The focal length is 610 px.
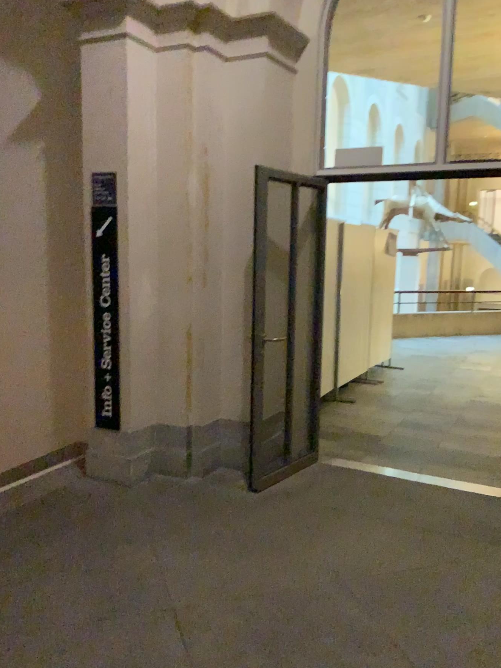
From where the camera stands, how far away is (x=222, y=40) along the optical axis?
13.3ft

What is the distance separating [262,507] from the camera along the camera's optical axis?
3.83 meters

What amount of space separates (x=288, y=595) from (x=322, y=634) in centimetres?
32

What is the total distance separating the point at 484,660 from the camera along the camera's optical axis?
2392mm

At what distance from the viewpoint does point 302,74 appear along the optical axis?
4345 mm

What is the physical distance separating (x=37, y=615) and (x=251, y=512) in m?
1.44

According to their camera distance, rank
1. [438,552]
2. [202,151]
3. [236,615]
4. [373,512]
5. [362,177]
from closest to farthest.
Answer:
[236,615] → [438,552] → [373,512] → [202,151] → [362,177]

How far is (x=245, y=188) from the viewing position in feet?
14.1

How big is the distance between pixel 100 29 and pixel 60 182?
119 cm

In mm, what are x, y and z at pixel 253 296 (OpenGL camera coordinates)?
(25, 272, -4421)

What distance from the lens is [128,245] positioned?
4.11 m

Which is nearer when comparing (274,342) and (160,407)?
(160,407)

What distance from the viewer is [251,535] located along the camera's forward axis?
3428 millimetres

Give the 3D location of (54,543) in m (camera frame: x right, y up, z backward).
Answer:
(-1.05, -1.13, -3.28)

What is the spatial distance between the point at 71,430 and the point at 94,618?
7.76 feet

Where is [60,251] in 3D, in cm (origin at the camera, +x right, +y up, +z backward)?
(-145, 63, -466)

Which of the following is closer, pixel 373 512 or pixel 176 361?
pixel 373 512

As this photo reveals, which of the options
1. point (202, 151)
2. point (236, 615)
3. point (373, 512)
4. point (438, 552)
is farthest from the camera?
point (202, 151)

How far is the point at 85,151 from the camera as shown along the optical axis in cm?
393

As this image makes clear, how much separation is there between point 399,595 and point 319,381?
2.18 meters

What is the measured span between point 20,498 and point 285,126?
3.08 m

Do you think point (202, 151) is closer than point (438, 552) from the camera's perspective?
No

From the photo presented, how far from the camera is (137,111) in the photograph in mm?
3967
